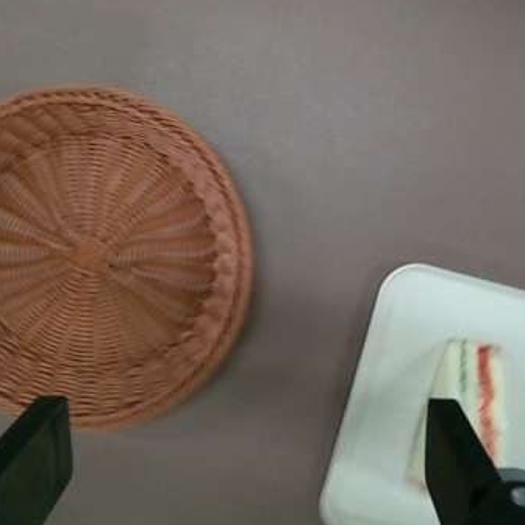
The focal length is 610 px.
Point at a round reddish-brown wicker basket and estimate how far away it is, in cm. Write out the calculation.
Pixel: (80, 244)
Edge pixels: (80, 88), (80, 428)
Size in the image = 428 - 88 = 340 px
True size ~ 28.7 cm
Distance = focal length * true size / size in the image = 610 * 28.7 / 340 = 51.5 cm
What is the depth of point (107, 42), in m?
0.554
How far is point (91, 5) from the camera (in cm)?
55.3
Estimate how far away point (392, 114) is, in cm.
55.7
